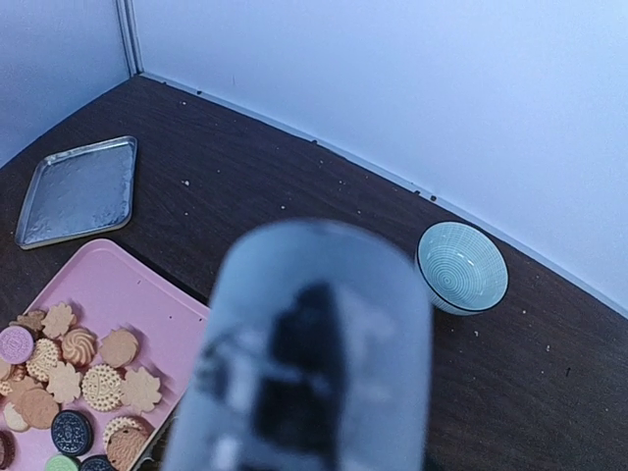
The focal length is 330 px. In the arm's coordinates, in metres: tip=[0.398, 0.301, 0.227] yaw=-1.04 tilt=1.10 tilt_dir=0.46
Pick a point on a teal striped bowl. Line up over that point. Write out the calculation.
Teal striped bowl: pixel (461, 268)
Spot straight below the gripper: (295, 444)
Offset right in the picture ≈ 0.187 m
Offset up in the picture ≈ 0.180 m
Picture right, in the arm's axes = (cos(yaw), sin(yaw)) = (cos(-1.04), sin(-1.04)) = (0.506, -0.862)
Picture up, in the arm's axes = (-sin(yaw), cos(yaw)) = (0.862, 0.506)
Move = offset right · picture right + offset up · picture up = 0.187 · (0.506, -0.862) + 0.180 · (0.862, 0.506) = (0.250, -0.070) m
New position = tip + move = (0.398, 0.301) + (0.250, -0.070) = (0.648, 0.231) m
Distance to move = √(0.250² + (-0.070)²) = 0.260 m
Already lined up (within 0.02 m)? 0.260 ≥ 0.02, so no
